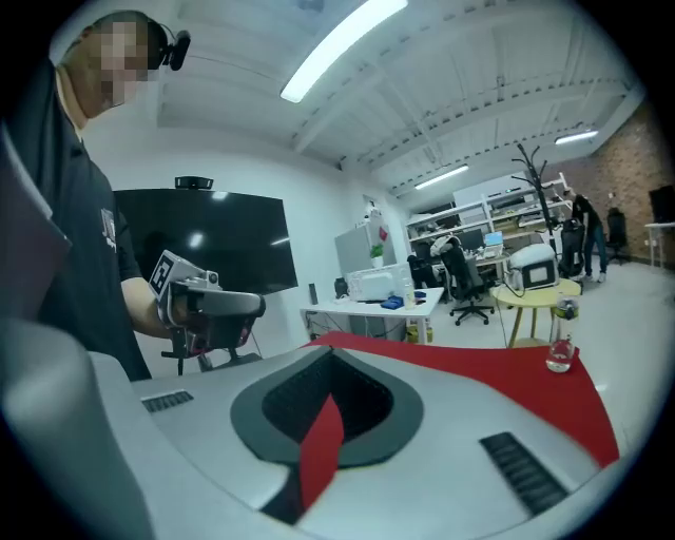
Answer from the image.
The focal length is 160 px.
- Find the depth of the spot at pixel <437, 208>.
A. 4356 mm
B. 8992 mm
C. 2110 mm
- A.
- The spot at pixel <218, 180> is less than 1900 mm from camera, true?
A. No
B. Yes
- B.
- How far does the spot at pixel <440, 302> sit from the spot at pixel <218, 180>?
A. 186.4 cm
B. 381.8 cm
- B.
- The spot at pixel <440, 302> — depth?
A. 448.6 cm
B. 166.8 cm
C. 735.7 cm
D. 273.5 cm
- D.
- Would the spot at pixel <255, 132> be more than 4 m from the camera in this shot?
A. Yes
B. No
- B.
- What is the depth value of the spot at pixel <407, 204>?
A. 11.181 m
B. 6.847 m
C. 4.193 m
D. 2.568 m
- C.
